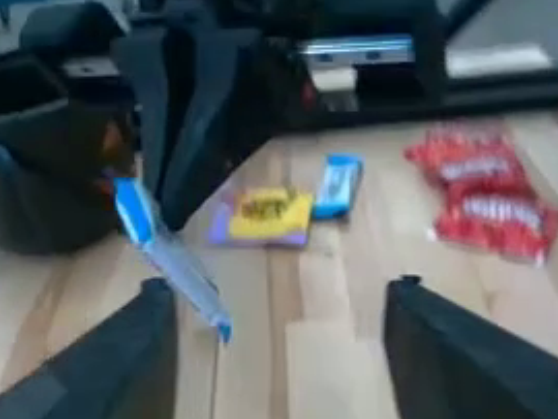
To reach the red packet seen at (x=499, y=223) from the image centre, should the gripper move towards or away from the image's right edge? towards
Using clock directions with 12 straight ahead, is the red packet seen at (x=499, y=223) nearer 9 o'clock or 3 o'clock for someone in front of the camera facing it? 9 o'clock
